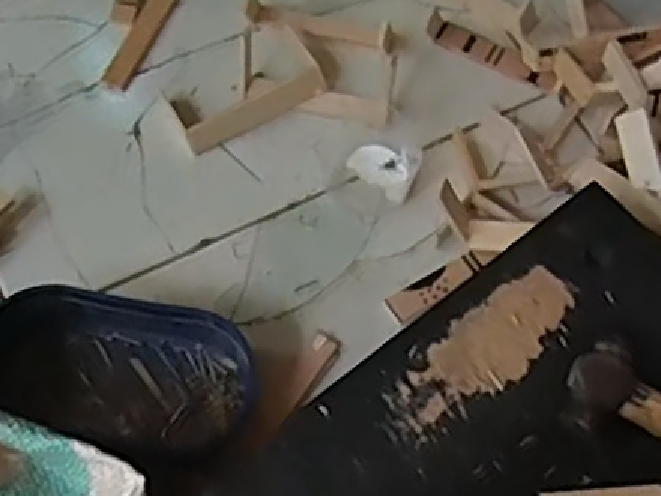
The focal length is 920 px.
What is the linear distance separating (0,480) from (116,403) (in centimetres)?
10.9

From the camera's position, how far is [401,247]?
0.589m

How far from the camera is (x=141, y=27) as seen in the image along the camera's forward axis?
664mm

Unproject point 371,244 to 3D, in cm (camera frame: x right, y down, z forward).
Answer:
(2.7, -0.3, 59.3)

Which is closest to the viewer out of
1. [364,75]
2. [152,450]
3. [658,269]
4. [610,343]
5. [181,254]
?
[610,343]

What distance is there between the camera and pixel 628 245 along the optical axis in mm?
456

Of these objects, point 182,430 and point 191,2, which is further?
point 191,2

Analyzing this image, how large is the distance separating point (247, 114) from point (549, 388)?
0.997 feet

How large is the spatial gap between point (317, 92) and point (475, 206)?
0.459 feet

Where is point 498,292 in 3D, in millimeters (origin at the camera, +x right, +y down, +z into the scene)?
(80, 21, 437)

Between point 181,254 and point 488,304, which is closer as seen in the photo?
point 488,304

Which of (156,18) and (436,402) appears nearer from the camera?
(436,402)

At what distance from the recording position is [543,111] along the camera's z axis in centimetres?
65.0

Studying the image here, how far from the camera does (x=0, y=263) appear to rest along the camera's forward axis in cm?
58.5

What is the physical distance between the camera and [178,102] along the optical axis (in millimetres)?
621

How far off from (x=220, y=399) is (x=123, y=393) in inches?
2.23

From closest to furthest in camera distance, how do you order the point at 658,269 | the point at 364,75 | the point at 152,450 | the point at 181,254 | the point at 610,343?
the point at 610,343, the point at 658,269, the point at 152,450, the point at 181,254, the point at 364,75

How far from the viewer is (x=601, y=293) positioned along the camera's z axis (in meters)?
0.438

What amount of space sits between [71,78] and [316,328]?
0.837 feet

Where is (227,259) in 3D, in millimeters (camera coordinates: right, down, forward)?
(-66, 7, 590)

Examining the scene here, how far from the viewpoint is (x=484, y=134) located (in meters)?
0.634

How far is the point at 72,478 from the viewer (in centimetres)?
44.4

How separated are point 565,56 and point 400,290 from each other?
185 millimetres
